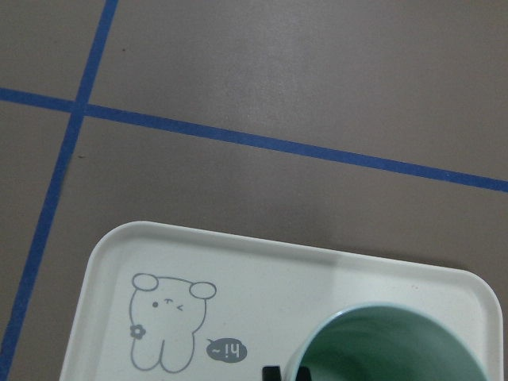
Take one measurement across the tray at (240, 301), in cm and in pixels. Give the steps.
Physical size ≈ 31.4 cm
Edges: (78, 301), (498, 301)
Apparent size = 498 - 78 = 420 px
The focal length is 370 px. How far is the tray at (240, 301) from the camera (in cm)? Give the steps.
Depth = focal length · physical size / apparent size = 370 · 31.4 / 420 = 27.7 cm
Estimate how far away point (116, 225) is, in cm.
27.3
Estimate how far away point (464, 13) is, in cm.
35.3
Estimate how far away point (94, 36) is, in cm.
30.2
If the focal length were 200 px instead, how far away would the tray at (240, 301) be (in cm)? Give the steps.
Depth = focal length · physical size / apparent size = 200 · 31.4 / 420 = 15.0 cm
